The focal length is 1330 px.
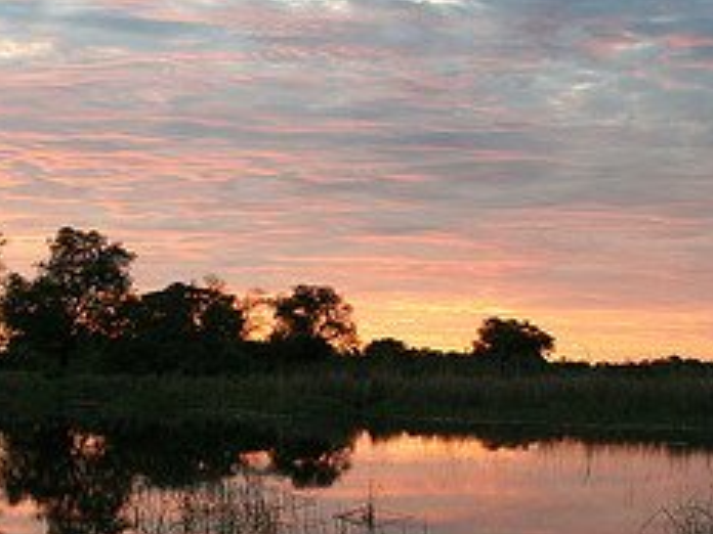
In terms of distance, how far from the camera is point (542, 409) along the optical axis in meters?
49.7

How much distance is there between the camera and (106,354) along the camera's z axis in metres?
73.7

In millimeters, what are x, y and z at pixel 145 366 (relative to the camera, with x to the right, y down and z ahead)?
(-11545, 5496, 71695)

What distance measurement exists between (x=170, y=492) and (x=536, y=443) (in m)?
17.0

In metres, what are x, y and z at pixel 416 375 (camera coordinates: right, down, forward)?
(2.51, 4.72, 57.02)

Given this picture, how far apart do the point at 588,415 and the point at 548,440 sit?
29.0 ft

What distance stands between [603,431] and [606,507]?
21.2m

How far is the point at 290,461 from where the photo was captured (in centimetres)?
3145

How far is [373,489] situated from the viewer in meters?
25.4

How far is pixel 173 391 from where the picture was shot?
2356 inches

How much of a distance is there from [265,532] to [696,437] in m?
28.4

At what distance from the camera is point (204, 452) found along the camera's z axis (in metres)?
33.8

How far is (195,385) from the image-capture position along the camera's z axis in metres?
60.7

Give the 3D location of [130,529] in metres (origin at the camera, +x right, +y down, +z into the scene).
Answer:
(-3.32, 3.87, 19.09)

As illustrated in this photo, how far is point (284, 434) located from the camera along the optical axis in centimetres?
4239

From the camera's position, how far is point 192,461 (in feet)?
101
